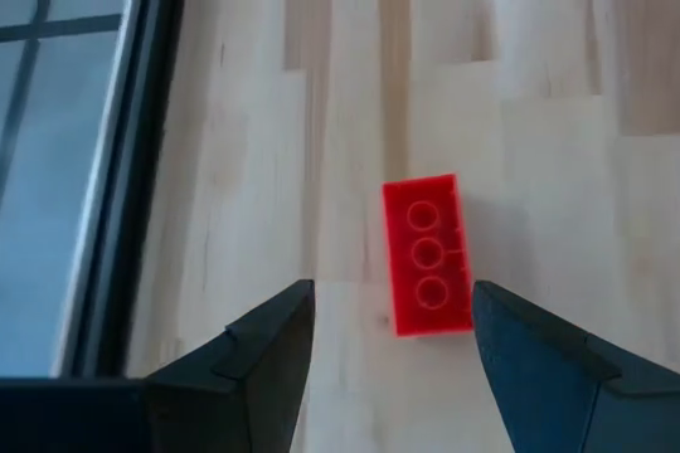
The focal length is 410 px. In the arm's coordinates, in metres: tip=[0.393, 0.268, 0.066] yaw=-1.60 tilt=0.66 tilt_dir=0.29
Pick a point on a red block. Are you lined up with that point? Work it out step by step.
Red block: pixel (427, 257)
Spot straight below the gripper: (422, 314)
Offset right in the picture ≈ 0.002 m
Offset up in the picture ≈ 0.023 m
Picture right, in the arm's axes = (cos(yaw), sin(yaw)) = (cos(-1.60), sin(-1.60)) = (-0.029, -1.000)
Picture up, in the arm's axes = (-sin(yaw), cos(yaw)) = (1.000, -0.029)
Move = offset right * picture right + offset up * picture up = 0.002 * (-0.029, -1.000) + 0.023 * (1.000, -0.029) = (0.023, -0.003) m
New position = tip + move = (0.393, 0.268) + (0.023, -0.003) = (0.416, 0.265) m
Length of the move = sqrt(0.023^2 + (-0.003)^2) = 0.023 m
Lined up (within 0.02 m)? 0.023 >= 0.02, so no
